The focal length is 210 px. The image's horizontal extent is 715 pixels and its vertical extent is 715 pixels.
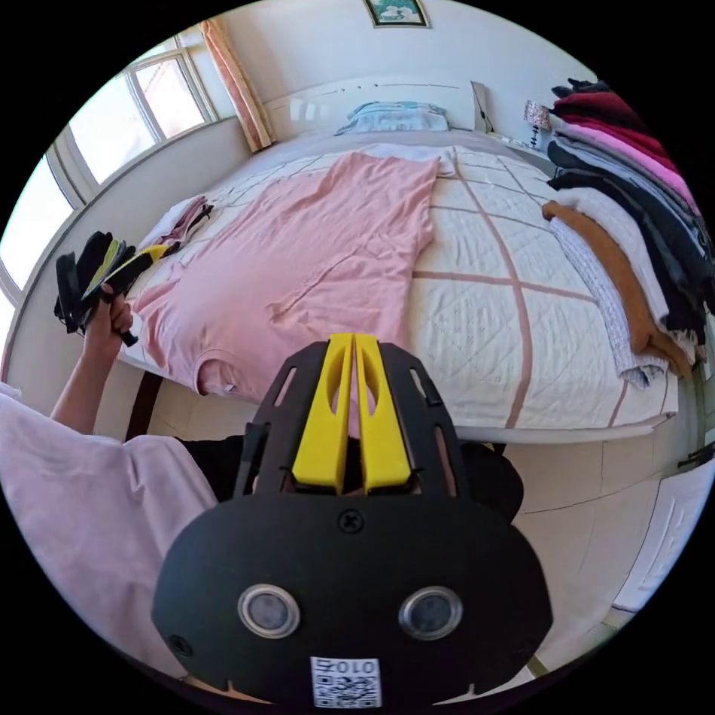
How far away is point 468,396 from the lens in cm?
18.7

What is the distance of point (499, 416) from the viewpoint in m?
0.184

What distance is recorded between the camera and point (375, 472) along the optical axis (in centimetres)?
5.9

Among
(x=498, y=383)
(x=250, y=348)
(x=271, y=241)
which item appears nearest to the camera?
(x=498, y=383)

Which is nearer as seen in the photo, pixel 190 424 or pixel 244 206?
pixel 244 206

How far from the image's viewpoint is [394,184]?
33.2cm

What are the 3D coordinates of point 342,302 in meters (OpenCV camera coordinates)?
(-0.016, -0.057, 0.217)

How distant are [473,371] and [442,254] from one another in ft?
0.472

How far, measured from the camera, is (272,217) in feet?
1.155

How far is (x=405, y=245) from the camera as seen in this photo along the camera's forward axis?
0.219m

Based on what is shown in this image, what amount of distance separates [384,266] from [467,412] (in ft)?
0.578

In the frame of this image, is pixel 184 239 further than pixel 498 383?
Yes

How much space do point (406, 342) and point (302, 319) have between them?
113 millimetres

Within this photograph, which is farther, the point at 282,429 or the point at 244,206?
the point at 244,206

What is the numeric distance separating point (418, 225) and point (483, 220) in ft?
0.401

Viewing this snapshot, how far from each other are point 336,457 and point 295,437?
16 mm

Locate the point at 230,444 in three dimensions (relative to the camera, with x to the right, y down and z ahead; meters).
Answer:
(-0.191, 0.129, 0.267)

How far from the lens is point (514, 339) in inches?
6.80

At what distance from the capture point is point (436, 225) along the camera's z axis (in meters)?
0.255

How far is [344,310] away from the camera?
0.213m

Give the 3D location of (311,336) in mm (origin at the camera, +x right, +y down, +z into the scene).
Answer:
(-47, -22, 215)

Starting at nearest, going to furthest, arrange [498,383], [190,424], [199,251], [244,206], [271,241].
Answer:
1. [498,383]
2. [271,241]
3. [199,251]
4. [244,206]
5. [190,424]

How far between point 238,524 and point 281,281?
0.856 feet
